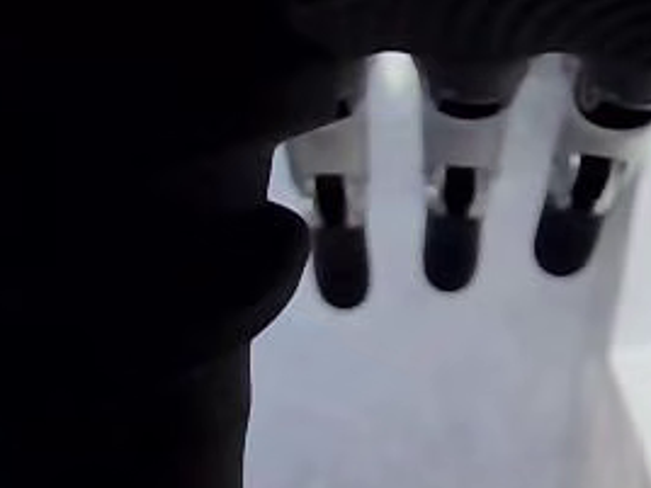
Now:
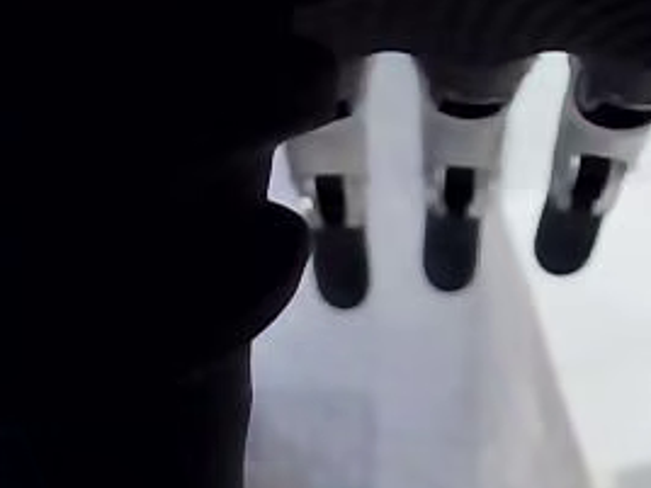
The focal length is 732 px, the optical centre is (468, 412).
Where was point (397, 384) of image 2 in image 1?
out of view
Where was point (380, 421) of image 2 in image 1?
out of view
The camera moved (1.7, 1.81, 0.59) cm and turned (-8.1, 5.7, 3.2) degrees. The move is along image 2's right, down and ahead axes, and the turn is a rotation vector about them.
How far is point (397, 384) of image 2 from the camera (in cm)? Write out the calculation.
Same point in image 1: out of view, so can't triangulate
Estimated depth ~ 59.7 cm
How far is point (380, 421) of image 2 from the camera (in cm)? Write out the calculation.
Same point in image 1: out of view, so can't triangulate
Estimated depth ~ 61.4 cm
